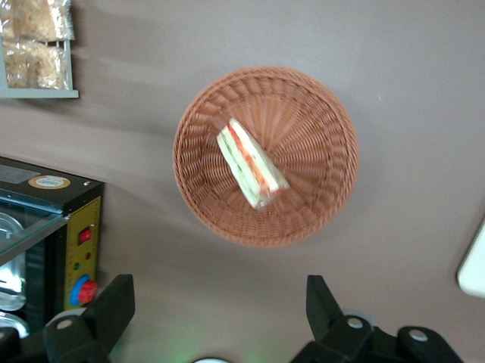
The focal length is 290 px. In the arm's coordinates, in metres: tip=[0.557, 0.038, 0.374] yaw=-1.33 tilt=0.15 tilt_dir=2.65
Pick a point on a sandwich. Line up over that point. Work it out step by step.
Sandwich: at (251, 163)
Spot straight below the gripper: (253, 171)
Error right in the picture ~ -0.003 m
Error up in the picture ~ 0.009 m
Picture right, in the arm's axes = (cos(yaw), sin(yaw)) = (cos(-1.33), sin(-1.33)) = (0.238, -0.971)
Picture up, in the arm's axes = (-sin(yaw), cos(yaw)) = (0.971, 0.238)
Move = error right * picture right + error up * picture up = -0.003 * (0.238, -0.971) + 0.009 * (0.971, 0.238) = (0.008, 0.005) m
Target = tip + move = (0.557, 0.038) + (0.008, 0.005) = (0.565, 0.043) m
Length of the move = sqrt(0.008**2 + 0.005**2) = 0.009 m
Lined up before moving (within 0.02 m)? 0.009 < 0.02, so yes
